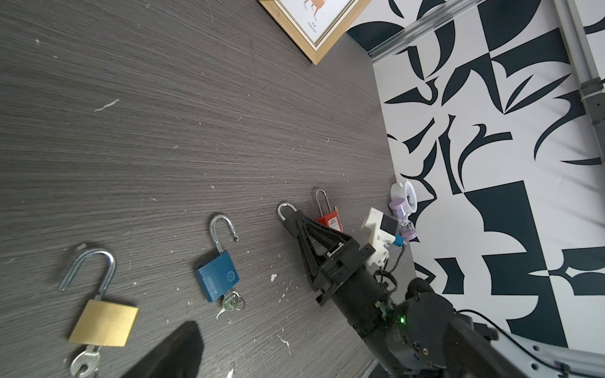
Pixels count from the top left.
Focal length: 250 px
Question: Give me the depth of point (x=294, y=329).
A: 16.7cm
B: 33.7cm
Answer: B: 33.7cm

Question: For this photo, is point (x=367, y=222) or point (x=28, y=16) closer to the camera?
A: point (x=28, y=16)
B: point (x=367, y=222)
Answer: A: point (x=28, y=16)

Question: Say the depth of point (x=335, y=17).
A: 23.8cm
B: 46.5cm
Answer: B: 46.5cm

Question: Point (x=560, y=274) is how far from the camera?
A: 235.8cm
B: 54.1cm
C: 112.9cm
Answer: B: 54.1cm

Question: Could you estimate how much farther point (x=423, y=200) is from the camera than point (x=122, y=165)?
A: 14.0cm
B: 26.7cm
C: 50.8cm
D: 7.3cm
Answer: C: 50.8cm

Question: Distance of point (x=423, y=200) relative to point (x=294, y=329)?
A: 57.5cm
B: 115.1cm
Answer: A: 57.5cm

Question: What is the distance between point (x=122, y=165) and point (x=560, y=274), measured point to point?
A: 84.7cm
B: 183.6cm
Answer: A: 84.7cm

